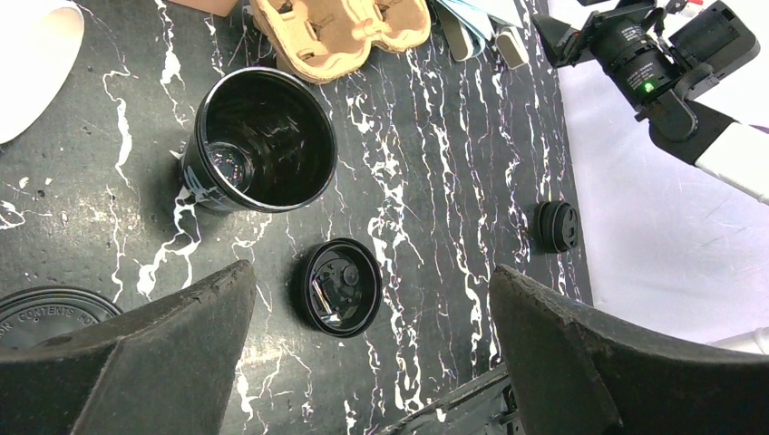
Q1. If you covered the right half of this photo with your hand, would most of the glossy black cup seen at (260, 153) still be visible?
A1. Yes.

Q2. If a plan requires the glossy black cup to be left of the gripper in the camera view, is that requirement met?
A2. Yes.

